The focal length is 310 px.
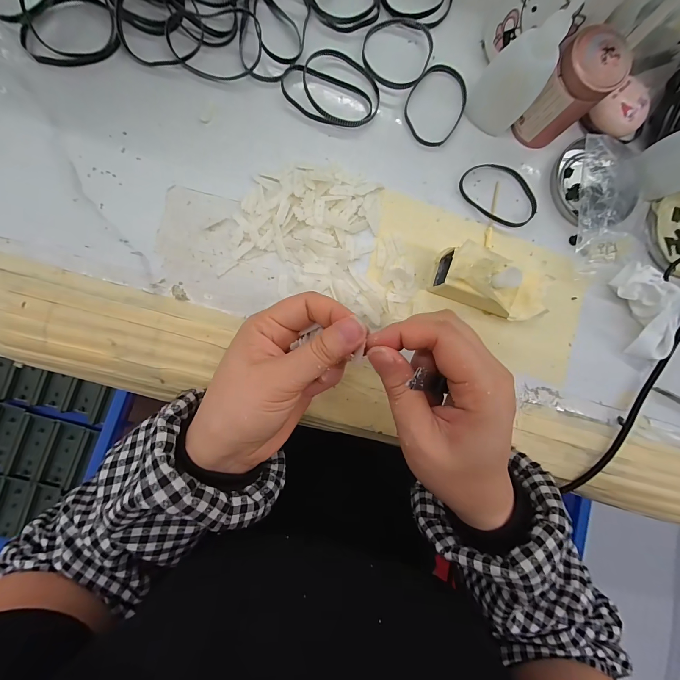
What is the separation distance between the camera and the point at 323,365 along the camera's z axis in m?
0.17

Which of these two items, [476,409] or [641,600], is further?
[641,600]

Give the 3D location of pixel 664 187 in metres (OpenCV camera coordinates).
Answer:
(0.284, -0.134, 0.275)

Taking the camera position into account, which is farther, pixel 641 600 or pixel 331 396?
pixel 641 600

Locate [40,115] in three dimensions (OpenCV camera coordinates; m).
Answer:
(-0.217, -0.163, 0.227)

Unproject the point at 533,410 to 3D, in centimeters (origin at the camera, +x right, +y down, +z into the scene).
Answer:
(16.8, 6.2, 27.3)

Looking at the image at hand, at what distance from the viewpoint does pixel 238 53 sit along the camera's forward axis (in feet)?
0.81

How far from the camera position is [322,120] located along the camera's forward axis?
252mm

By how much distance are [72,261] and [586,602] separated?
1.442ft

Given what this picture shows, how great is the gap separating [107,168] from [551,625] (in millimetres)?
459

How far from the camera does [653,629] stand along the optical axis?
47.4cm

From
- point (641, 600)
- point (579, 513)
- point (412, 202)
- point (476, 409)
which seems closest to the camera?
point (476, 409)

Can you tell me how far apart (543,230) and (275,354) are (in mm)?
257

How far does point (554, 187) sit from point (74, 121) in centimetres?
39.1

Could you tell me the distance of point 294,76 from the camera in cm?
24.5

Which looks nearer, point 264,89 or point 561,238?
point 264,89

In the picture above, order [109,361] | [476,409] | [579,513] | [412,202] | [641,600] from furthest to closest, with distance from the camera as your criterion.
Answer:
[641,600]
[579,513]
[412,202]
[109,361]
[476,409]

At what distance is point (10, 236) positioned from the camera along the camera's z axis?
0.23 meters

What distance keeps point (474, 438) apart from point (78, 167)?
1.066 feet

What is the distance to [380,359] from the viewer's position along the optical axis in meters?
0.17

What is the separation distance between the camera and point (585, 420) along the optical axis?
279 millimetres

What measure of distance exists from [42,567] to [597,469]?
1.427 ft

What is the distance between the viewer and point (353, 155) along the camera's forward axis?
0.26 m
